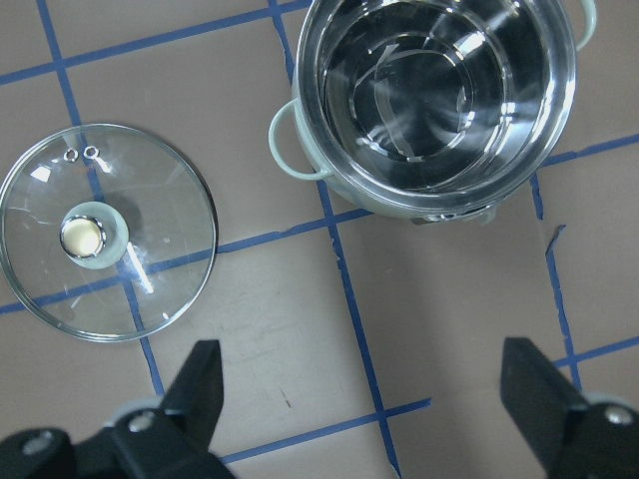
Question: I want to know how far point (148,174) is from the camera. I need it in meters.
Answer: 0.513m

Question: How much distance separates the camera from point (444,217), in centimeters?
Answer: 41.7cm

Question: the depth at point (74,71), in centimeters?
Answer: 49.8cm

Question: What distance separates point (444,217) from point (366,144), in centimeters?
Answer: 12.3cm

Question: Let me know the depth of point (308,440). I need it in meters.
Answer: 0.550m

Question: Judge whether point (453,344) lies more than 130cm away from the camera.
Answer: Nope

